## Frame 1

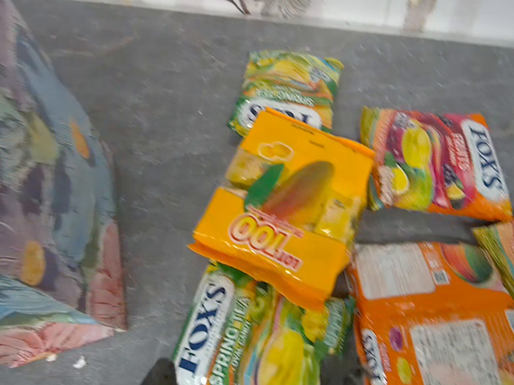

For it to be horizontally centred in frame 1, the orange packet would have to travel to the left.
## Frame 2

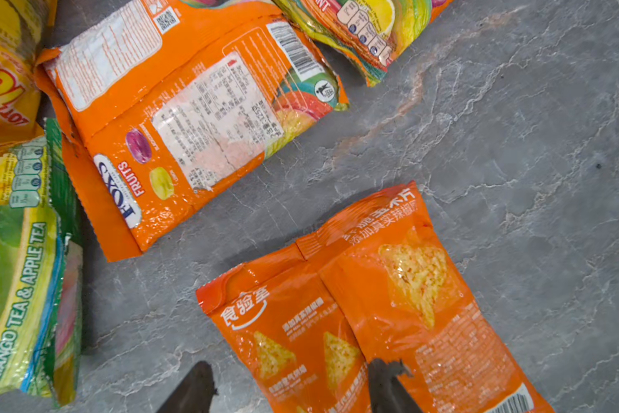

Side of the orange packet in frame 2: left.
